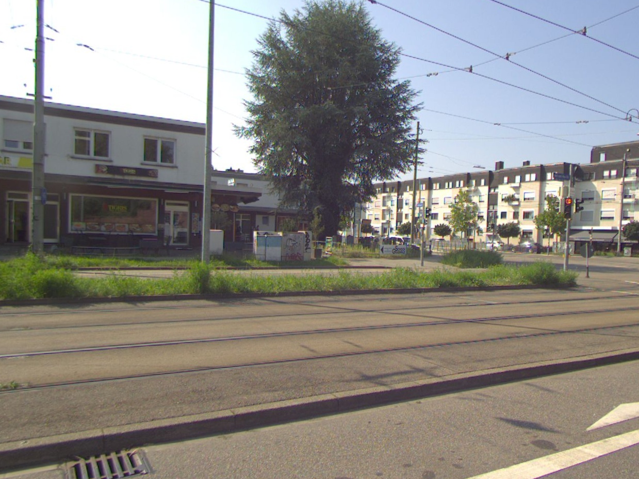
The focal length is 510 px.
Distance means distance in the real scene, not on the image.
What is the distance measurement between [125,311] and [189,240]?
22085 millimetres

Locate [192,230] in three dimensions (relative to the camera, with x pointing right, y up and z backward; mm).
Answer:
(-7497, 529, -30315)

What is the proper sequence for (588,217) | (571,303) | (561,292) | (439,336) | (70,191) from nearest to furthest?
1. (439,336)
2. (571,303)
3. (561,292)
4. (70,191)
5. (588,217)

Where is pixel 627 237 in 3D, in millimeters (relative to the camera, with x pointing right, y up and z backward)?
(39800, 206, -64561)

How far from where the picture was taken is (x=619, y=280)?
19047 millimetres

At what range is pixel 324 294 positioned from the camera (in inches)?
467

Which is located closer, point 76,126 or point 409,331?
point 409,331

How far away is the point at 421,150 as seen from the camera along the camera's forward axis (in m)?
42.5

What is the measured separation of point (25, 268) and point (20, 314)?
204 centimetres

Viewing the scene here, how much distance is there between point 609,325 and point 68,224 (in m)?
26.0

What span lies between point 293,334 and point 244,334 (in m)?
0.70

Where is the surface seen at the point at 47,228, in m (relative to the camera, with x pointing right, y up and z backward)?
(-14.48, 0.53, -27.53)

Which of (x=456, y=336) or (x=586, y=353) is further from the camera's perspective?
(x=456, y=336)

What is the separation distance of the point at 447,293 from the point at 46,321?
9252 mm

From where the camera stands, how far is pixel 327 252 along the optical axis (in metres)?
26.0

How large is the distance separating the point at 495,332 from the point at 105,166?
23025mm

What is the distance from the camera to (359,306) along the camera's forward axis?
10.5 meters

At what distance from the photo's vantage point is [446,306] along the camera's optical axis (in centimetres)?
1074

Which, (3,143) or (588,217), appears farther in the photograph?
(588,217)

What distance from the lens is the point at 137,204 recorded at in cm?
3997

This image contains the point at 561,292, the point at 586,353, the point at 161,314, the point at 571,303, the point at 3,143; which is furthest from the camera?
the point at 3,143

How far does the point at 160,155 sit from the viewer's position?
103ft

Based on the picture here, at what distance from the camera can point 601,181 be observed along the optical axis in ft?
230
